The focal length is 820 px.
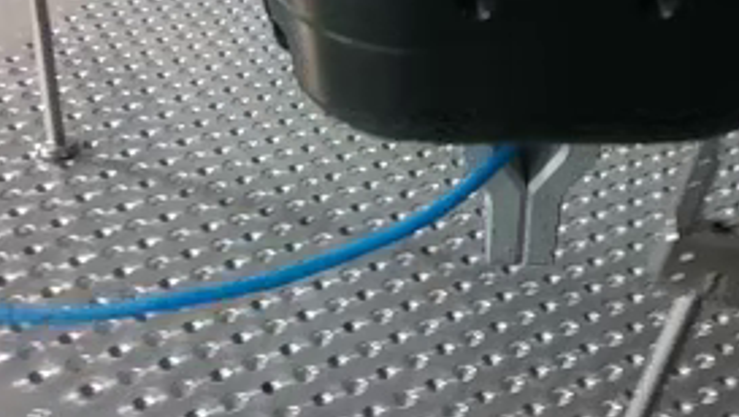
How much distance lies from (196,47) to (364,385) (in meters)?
0.284

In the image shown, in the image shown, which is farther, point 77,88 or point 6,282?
point 77,88

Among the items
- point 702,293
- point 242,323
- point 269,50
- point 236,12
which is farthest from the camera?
point 236,12

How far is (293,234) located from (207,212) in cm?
4.2

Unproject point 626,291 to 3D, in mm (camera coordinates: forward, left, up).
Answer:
(378, -121, -39)

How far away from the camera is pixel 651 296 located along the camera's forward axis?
1.237 ft

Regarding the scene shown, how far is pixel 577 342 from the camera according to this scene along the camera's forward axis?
349mm

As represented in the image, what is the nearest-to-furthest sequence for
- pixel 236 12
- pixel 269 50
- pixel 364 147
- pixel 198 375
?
pixel 198 375, pixel 364 147, pixel 269 50, pixel 236 12

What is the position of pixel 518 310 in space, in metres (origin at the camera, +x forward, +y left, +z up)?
(0.363, -0.066, -0.045)

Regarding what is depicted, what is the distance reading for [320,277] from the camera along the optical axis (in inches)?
14.56

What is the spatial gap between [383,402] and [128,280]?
0.122 meters

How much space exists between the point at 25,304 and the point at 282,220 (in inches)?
4.45

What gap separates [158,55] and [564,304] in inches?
11.50

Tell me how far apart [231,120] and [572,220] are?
0.194 metres

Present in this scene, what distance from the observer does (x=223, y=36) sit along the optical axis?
0.539 meters

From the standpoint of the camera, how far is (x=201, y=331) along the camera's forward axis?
339 millimetres

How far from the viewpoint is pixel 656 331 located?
358 mm

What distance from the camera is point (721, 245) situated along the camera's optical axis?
0.210m

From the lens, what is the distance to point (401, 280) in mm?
372

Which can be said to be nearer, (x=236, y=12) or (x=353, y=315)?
(x=353, y=315)

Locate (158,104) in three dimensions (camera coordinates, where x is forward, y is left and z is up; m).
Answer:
(0.470, 0.116, 0.058)

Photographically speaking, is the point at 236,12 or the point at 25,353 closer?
the point at 25,353

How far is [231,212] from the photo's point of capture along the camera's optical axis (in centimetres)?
39.9
